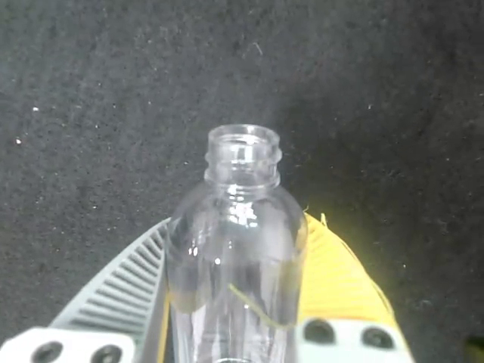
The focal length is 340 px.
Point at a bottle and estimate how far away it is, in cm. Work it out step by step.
Pixel: (236, 247)
Edge pixels: (166, 243), (305, 243)
Size in pixels = 305 - 166 = 139 px
True size ~ 4.3 cm
Distance = focal length * true size / size in pixels = 340 * 4.3 / 139 = 10.5 cm
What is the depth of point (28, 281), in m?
0.16
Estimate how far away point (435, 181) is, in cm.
13.7
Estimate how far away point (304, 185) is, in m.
0.14
